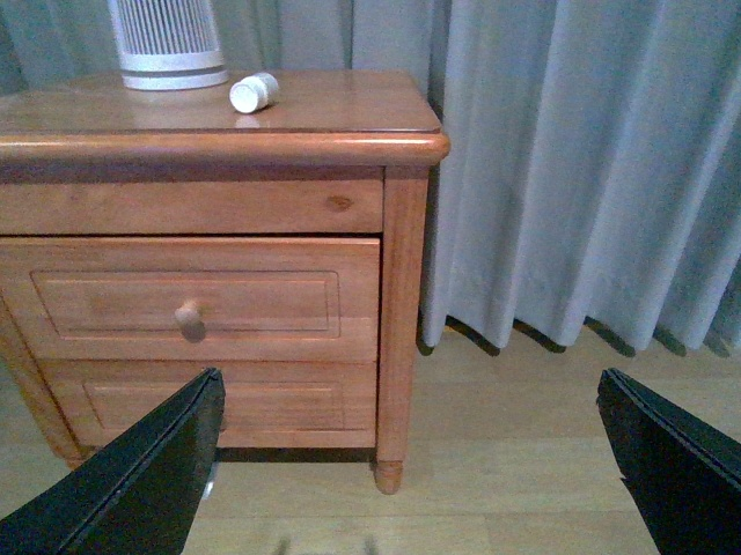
Q1. What is the forward (approach-axis) distance from the jaw tips to the drawer at (190, 298) in centimetres? Leave out the unit.
A1. 31.1

Q2. L/R offset to the drawer at (190, 298) from the tips in centimetres?
A2. left 18.8

